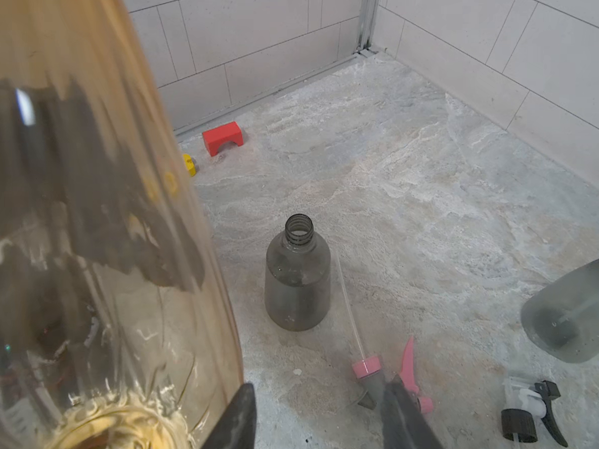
- Would a robot that believes the black-and-white nozzle at pixel 529,407 is further right than the pink-and-grey spray nozzle at pixel 372,380 in this view be mistaken?
- No
- Which direction, left or right, would you tug the black-and-white nozzle at pixel 529,407 to get it nearer the middle of the image?
- Left
